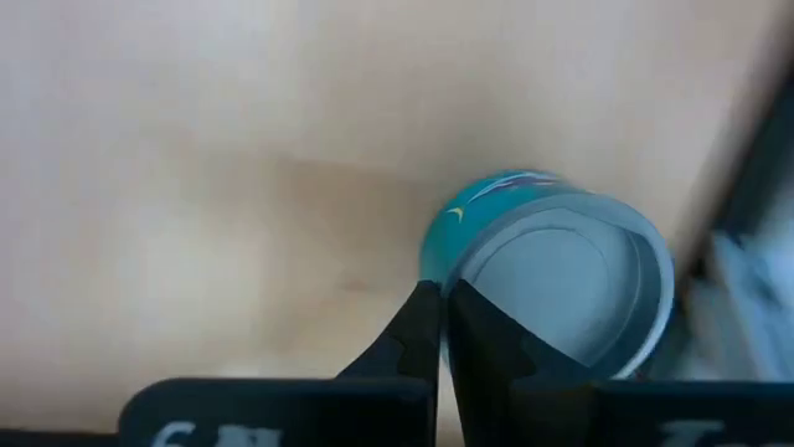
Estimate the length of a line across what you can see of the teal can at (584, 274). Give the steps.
True span ≈ 7.4 cm
Edge pixels: (446, 205), (668, 316)
Apparent span = √((668 - 446)² + (316 - 205)²) = 248 px
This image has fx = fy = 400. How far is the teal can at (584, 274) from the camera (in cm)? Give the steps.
Distance = focal length · true span / apparent span = 400 · 7.4 / 248 = 11.9 cm
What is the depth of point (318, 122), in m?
0.115
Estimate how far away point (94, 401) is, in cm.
13.7
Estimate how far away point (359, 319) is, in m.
0.139
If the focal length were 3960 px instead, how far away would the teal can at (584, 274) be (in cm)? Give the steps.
Distance = focal length · true span / apparent span = 3960 · 7.4 / 248 = 118.2 cm
